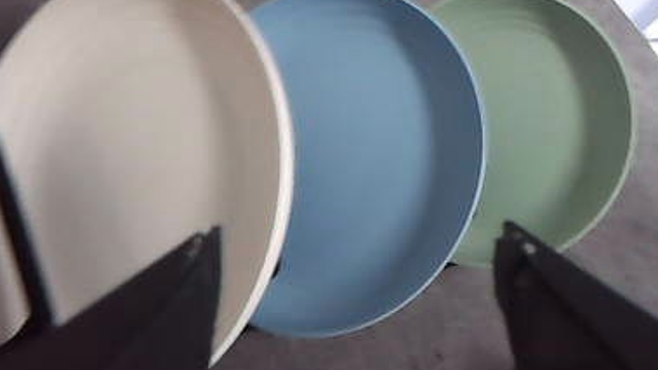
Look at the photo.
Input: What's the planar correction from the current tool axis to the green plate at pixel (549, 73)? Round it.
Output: 13 centimeters right and 11 centimeters down
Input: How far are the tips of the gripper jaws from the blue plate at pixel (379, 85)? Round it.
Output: Approx. 33 centimeters
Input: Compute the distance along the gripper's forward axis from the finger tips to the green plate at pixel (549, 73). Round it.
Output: Approx. 41 centimeters
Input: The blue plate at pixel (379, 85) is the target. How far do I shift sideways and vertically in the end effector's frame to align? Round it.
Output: 1 centimeter right and 8 centimeters down
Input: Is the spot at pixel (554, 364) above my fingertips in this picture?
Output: No
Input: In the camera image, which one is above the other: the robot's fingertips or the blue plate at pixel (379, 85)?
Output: The blue plate at pixel (379, 85)
